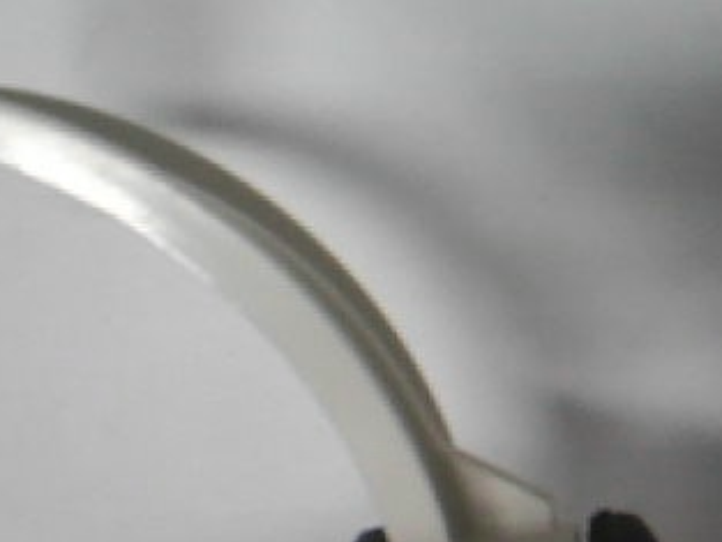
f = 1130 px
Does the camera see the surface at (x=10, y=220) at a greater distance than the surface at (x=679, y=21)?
Yes.
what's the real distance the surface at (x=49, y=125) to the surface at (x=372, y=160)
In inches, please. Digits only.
2.2
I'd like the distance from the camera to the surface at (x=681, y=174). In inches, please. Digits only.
5.9
